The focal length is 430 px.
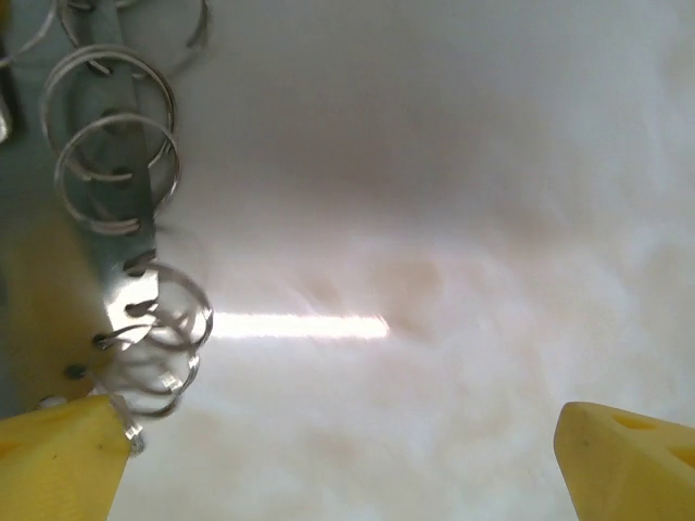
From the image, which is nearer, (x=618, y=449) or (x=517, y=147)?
(x=618, y=449)

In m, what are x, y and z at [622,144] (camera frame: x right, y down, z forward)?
(0.080, -0.034, 0.119)

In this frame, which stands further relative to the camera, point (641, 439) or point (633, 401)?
point (633, 401)

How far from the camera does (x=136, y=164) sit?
8.4 cm

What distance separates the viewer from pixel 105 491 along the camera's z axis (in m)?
0.09

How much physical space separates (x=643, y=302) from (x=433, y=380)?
0.09 meters

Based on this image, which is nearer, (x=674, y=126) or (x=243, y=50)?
(x=243, y=50)

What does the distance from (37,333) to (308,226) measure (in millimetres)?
63

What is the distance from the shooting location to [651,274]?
0.15 metres

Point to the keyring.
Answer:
[109, 185]

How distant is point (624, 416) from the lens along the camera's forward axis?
8.2 centimetres

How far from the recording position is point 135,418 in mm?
108

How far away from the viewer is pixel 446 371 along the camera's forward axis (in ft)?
0.45

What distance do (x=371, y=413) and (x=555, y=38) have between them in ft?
0.37

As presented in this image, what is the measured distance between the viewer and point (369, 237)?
0.350 feet

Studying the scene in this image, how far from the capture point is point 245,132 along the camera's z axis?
8.7cm

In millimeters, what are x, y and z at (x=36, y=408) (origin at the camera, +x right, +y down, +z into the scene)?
(-71, 34, 98)

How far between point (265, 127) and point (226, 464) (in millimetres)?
95
